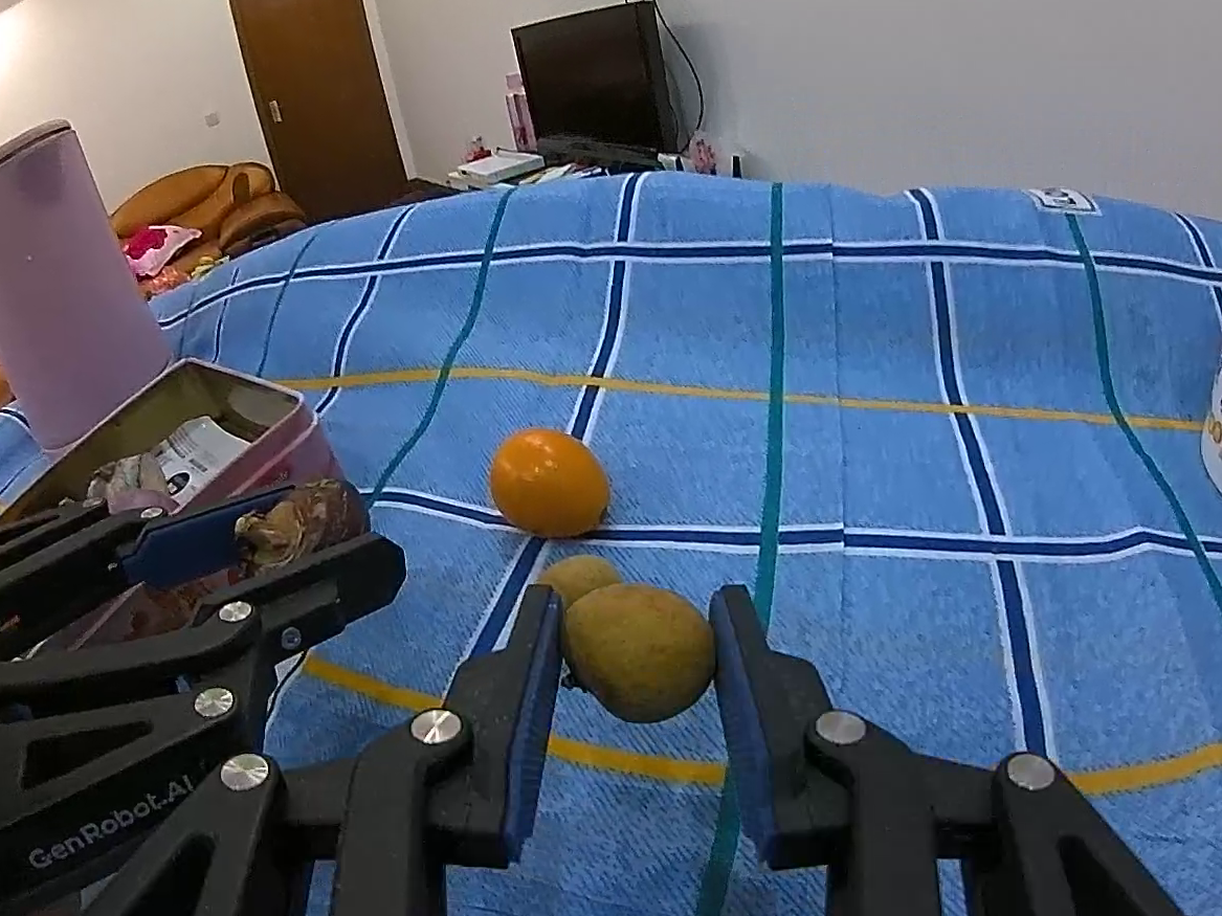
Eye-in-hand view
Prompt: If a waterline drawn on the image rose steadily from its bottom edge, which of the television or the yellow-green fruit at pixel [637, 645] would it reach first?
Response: the yellow-green fruit

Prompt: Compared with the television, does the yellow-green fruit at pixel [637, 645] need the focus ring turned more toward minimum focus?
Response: yes

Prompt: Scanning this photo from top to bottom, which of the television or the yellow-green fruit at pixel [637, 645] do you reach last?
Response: the yellow-green fruit

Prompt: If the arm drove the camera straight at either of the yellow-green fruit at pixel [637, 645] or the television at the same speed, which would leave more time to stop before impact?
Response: the television

